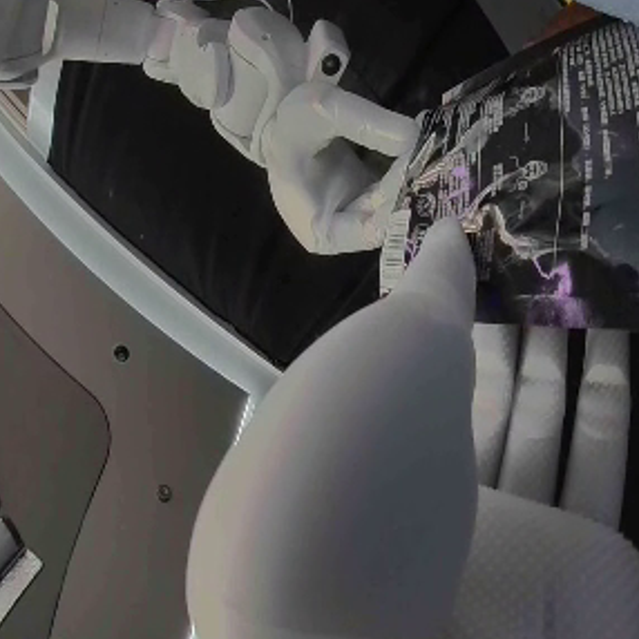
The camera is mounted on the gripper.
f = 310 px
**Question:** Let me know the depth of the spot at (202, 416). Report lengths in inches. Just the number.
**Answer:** 55.8

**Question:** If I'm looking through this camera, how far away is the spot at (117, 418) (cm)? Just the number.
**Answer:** 115.5

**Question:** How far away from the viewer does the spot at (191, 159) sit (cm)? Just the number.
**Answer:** 121.7

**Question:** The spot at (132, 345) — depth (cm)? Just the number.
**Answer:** 134.2

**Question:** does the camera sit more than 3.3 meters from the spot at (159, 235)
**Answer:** No.

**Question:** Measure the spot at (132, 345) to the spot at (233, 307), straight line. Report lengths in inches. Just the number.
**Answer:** 21.8

